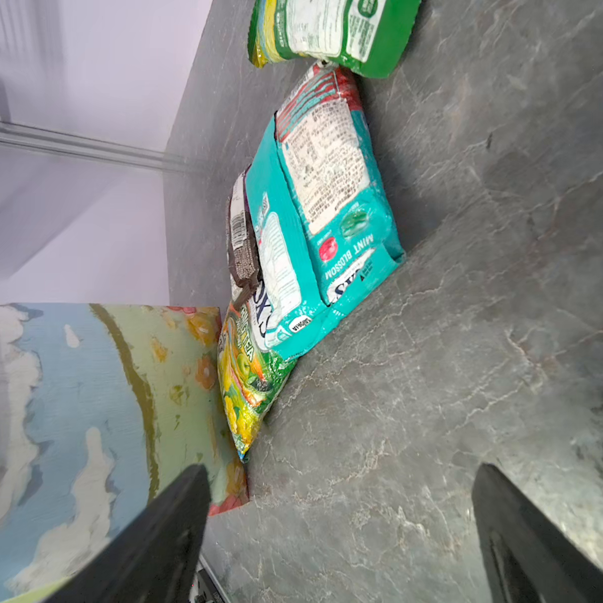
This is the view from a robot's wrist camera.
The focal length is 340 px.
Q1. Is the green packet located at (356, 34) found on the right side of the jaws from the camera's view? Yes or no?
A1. yes

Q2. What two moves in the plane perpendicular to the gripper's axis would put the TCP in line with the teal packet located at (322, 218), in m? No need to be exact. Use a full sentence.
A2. In the gripper's own frame, pointing the fingers straight at the teal packet located at (322, 218) calls for a shift of 0.01 m left and 0.04 m up.

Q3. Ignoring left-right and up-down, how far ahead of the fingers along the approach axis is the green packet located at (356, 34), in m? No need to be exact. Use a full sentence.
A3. Depth-wise, along the approach, the green packet located at (356, 34) lies in front of the fingers by 0.14 m.

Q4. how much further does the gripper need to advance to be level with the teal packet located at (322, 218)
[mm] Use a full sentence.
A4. The approach-axis offset between the TCP and the teal packet located at (322, 218) is 120 mm.

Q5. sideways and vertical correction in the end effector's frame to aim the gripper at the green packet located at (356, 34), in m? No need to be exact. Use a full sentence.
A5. To line the gripper up with the green packet located at (356, 34) in its own frame, it should move 0.01 m right and 0.12 m up.

